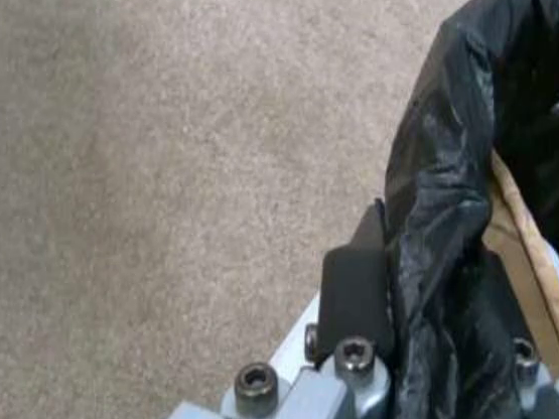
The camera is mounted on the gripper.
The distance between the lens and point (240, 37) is fifty-six centimetres.
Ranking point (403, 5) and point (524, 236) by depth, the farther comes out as point (403, 5).
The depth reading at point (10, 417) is thirty-four centimetres.
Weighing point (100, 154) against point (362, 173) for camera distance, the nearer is point (100, 154).
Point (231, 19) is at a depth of fifty-six centimetres.
